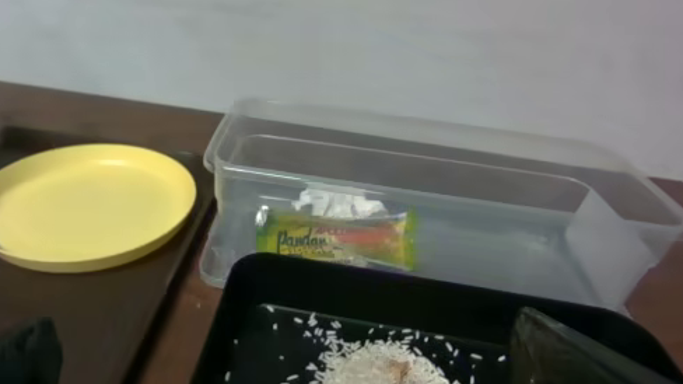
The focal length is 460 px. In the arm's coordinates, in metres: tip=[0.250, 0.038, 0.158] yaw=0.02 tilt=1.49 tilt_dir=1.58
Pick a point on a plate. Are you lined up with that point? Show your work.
Plate: pixel (83, 205)
Spot straight below the gripper: below the picture
Gap right in the picture ≈ -0.163 m
Gap up in the picture ≈ 0.276 m
Picture right, in the arm's axes = (cos(yaw), sin(yaw)) = (cos(0.02), sin(0.02)) = (1.000, 0.020)
Picture up, in the arm's axes = (-sin(yaw), cos(yaw)) = (-0.020, 1.000)
Move = gap right * picture right + gap up * picture up = -0.163 * (1.000, 0.020) + 0.276 * (-0.020, 1.000) = (-0.169, 0.273) m
Goal = tip + move = (0.250, 0.038) + (-0.169, 0.273) = (0.081, 0.311) m
Length of the move = sqrt((-0.169)^2 + 0.273^2) = 0.321 m
Lined up (within 0.02 m)? 0.321 >= 0.02, so no
